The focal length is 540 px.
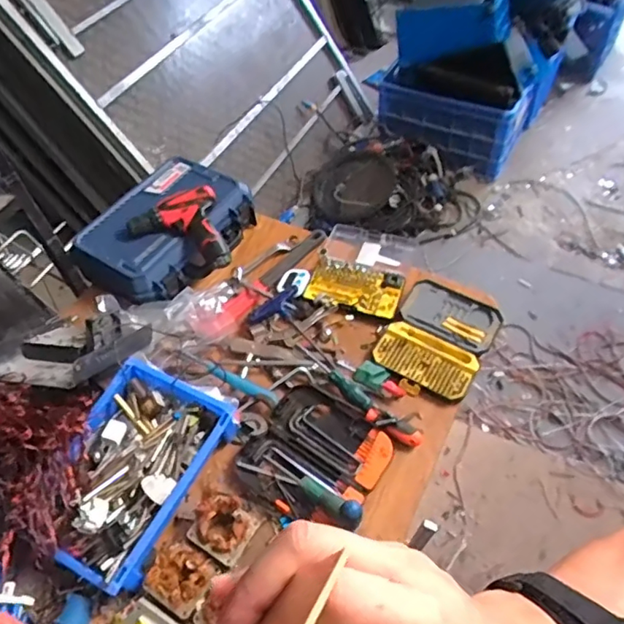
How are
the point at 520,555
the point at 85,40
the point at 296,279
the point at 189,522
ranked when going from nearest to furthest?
1. the point at 189,522
2. the point at 296,279
3. the point at 520,555
4. the point at 85,40

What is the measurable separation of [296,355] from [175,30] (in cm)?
157.9

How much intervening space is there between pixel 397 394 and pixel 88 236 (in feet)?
2.299

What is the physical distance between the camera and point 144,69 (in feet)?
6.285

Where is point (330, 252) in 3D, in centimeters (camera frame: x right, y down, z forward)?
(4.1, -12.9, 117.7)

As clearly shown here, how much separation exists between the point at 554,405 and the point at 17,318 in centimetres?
164.2

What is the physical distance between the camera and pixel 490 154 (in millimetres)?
2482

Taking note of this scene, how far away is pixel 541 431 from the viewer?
175.9 centimetres

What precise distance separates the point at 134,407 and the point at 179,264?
32.2 centimetres

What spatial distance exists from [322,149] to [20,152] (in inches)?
48.33

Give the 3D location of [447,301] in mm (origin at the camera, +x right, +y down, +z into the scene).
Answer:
(275, -21, 1101)

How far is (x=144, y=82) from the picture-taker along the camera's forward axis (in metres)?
1.914

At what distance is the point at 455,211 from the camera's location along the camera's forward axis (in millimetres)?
2435

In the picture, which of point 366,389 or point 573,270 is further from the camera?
point 573,270

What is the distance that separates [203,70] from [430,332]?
153.5 cm

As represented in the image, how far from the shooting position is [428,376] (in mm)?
997

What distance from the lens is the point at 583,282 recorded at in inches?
89.55

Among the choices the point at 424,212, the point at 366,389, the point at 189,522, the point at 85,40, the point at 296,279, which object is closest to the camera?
the point at 189,522

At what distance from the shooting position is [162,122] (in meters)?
1.959

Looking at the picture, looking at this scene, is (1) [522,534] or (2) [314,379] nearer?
(2) [314,379]

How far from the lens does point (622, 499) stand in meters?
1.556

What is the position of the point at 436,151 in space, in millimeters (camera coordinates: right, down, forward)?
(545, -701, 2380)

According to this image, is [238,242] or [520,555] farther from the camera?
[520,555]
